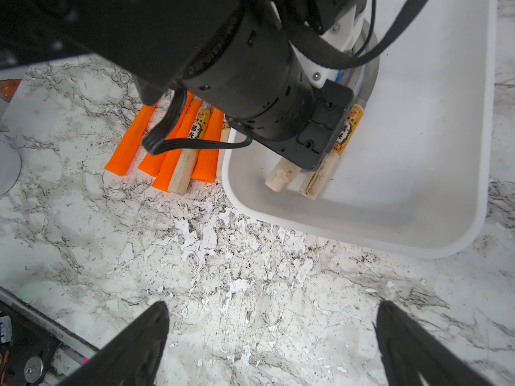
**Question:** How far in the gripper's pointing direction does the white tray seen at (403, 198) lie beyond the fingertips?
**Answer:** ~16.9 cm.

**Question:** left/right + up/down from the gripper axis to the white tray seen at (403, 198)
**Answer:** Right by 16.4 cm; down by 3.6 cm.

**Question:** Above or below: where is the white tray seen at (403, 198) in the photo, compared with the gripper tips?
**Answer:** Above.

